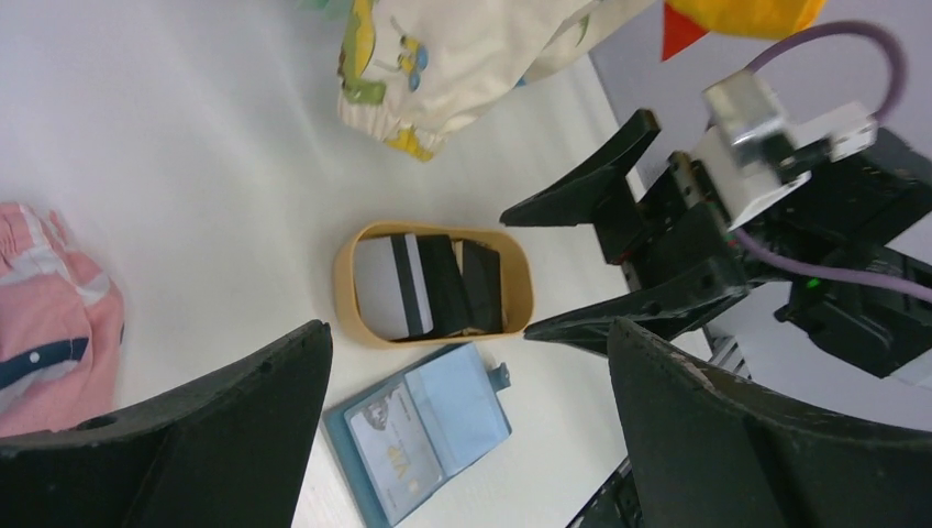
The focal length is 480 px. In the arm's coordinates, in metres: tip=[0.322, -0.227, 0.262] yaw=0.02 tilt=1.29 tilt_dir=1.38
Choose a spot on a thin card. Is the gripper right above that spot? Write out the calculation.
Thin card: at (389, 435)
Where the gripper would land: (268, 387)
Offset right in the image ≈ 0.093 m
Offset up in the image ≈ -0.033 m
Image right, in the arm's axes = (cos(yaw), sin(yaw)) = (cos(0.02), sin(0.02)) = (1.000, 0.020)
Image up, in the arm's axes = (-sin(yaw), cos(yaw)) = (-0.020, 1.000)
Move = offset right * image right + offset up * image up = 0.093 * (1.000, 0.020) + (-0.033) * (-0.020, 1.000) = (0.094, -0.031) m
Goal = tip + move = (0.322, -0.227) + (0.094, -0.031) = (0.416, -0.258) m
Length of the move = sqrt(0.094^2 + (-0.031)^2) = 0.099 m
Lined up (within 0.02 m)? 0.099 >= 0.02, so no
